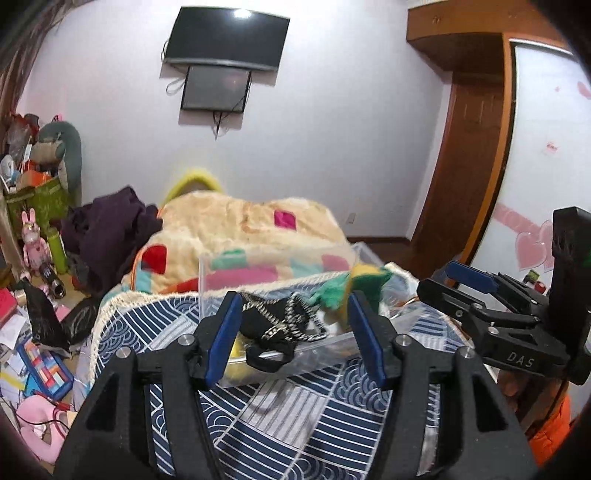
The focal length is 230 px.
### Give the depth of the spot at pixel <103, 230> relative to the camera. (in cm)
47 cm

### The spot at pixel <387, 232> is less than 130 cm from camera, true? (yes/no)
No

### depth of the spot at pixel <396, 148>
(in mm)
1803 mm

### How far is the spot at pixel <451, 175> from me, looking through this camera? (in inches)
70 in

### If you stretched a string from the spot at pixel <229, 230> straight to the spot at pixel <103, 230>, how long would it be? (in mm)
403 mm

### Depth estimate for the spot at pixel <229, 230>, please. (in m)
0.70 m

